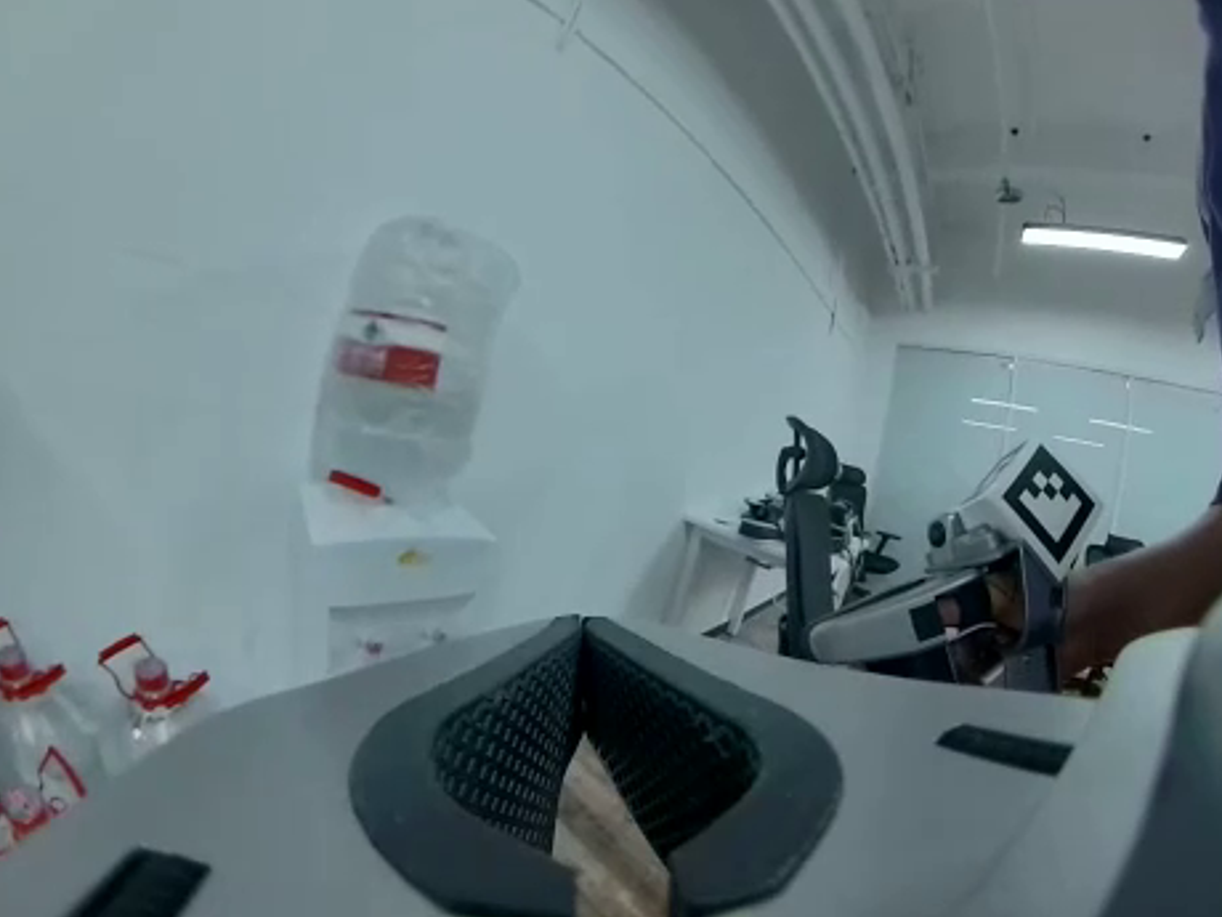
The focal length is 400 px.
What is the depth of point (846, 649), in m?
0.19
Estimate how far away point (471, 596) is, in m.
0.63
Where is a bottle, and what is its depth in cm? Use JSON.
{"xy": [431, 288], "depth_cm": 56.0}
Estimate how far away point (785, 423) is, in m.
2.16
